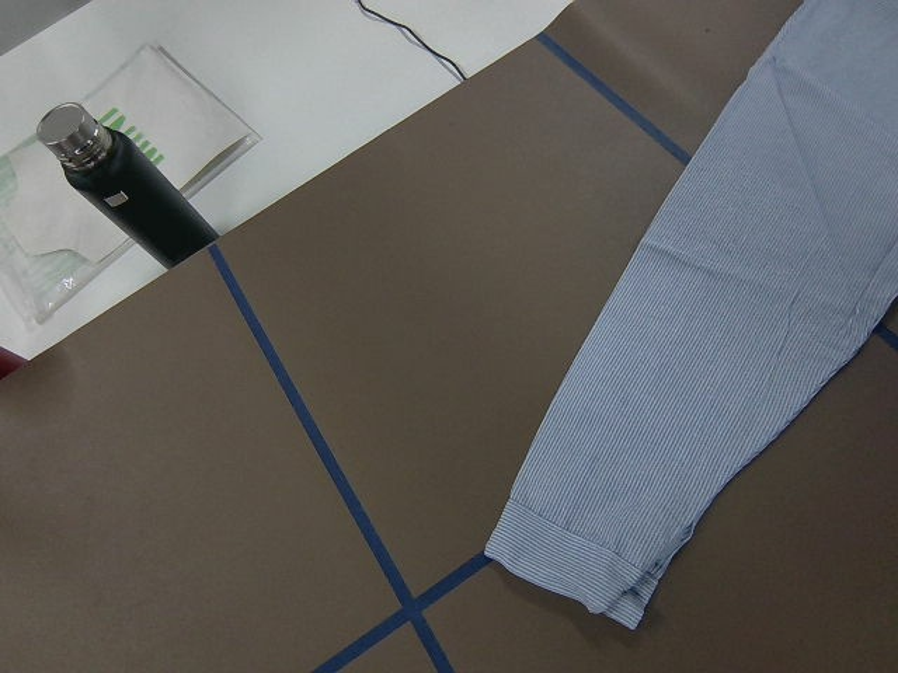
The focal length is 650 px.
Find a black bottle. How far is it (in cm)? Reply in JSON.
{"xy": [104, 164], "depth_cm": 60.3}
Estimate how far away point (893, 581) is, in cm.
42.0
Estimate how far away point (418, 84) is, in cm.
83.1
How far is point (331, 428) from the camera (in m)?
0.542
